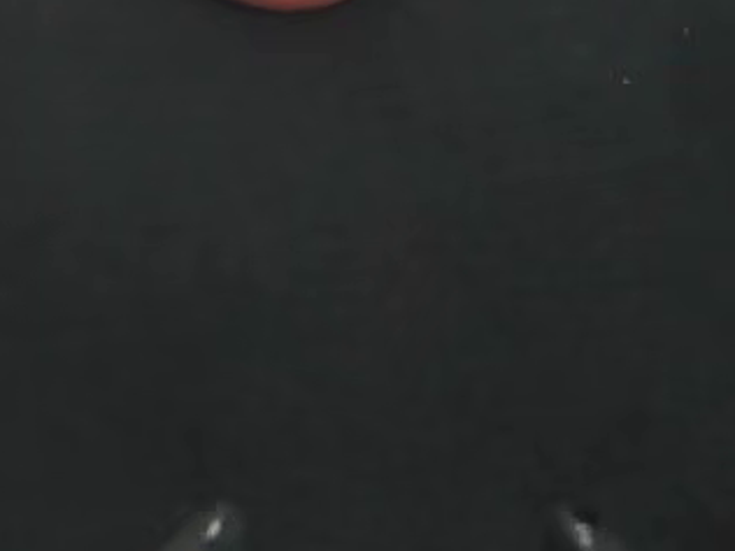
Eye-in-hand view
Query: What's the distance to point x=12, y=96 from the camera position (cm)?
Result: about 40.6 cm
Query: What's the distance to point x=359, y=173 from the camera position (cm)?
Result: about 38.5 cm
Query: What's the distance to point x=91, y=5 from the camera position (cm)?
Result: about 44.4 cm
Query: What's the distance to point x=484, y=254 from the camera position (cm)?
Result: about 36.2 cm
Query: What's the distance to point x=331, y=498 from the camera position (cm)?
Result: about 30.0 cm
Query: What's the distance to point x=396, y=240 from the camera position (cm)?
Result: about 36.4 cm
